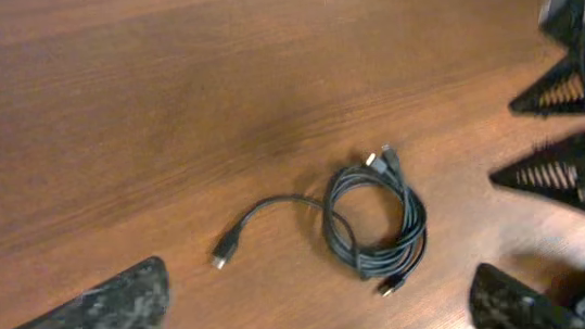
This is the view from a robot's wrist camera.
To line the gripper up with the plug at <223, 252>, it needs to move 11.4 centimeters to the left.
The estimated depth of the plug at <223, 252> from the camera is 38.9 centimeters.
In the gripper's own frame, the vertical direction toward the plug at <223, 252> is down.
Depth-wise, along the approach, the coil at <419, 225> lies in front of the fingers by 27.6 centimeters.
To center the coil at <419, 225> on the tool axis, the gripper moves 11.3 centimeters to the right and 19.3 centimeters down.
